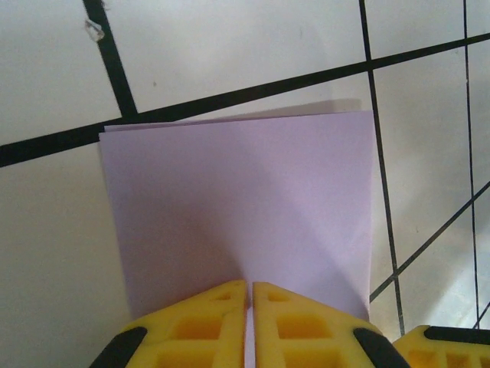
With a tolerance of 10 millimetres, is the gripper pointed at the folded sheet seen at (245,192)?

No

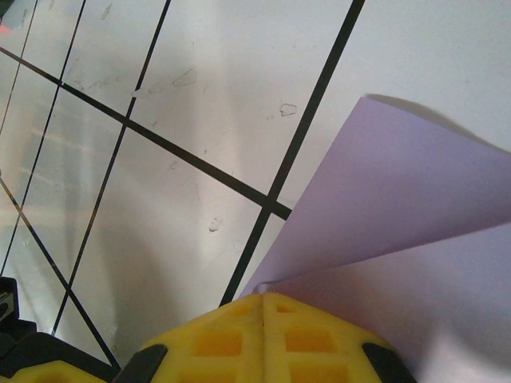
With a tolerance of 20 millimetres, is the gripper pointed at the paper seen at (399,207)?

No

